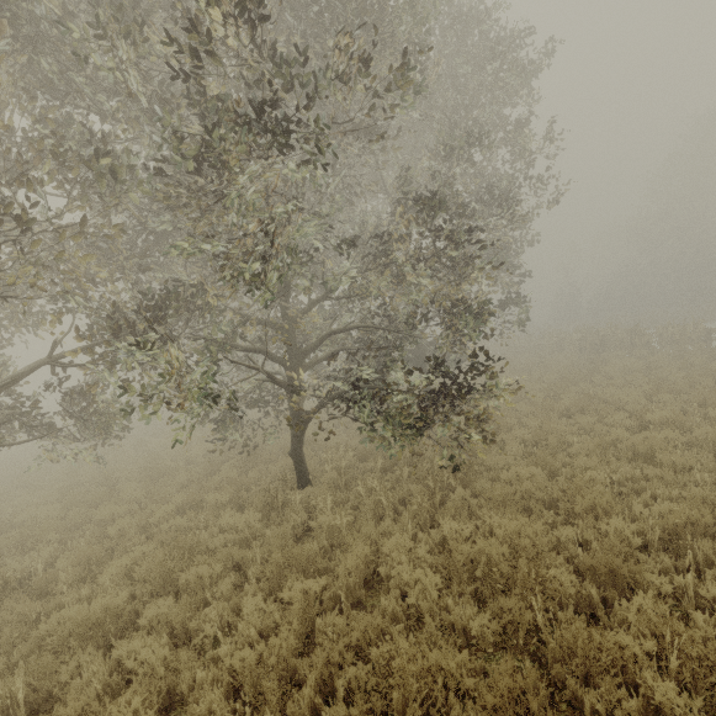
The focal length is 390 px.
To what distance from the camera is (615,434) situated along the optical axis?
9.06 m

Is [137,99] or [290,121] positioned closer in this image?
[290,121]

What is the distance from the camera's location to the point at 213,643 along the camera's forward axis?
5192 mm

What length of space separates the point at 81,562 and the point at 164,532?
139cm

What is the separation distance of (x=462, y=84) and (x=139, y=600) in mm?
16689

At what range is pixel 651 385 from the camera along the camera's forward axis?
40.7 ft

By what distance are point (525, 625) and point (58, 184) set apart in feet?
27.6

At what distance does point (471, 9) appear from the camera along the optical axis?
11823 mm

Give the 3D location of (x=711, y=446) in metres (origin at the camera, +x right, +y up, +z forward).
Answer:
(7.18, -1.81, 7.86)

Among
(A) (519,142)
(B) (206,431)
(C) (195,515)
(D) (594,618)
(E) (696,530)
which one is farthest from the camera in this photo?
(B) (206,431)

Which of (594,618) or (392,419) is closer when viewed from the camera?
(594,618)

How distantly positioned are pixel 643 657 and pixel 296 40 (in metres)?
10.0

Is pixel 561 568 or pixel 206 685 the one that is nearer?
pixel 206 685

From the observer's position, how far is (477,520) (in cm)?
682

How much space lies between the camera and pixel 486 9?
38.2 feet

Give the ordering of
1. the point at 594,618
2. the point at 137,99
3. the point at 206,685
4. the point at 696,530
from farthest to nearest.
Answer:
the point at 137,99 > the point at 696,530 > the point at 594,618 > the point at 206,685

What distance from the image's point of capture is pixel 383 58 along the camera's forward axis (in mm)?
7776

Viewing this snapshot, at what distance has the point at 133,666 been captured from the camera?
14.7 ft

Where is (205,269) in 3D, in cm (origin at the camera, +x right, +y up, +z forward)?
(-388, 224, 1016)

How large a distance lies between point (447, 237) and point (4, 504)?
50.4ft

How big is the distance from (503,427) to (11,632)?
11150mm

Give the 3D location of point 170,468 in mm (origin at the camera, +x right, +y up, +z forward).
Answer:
(-6157, -3677, 12999)
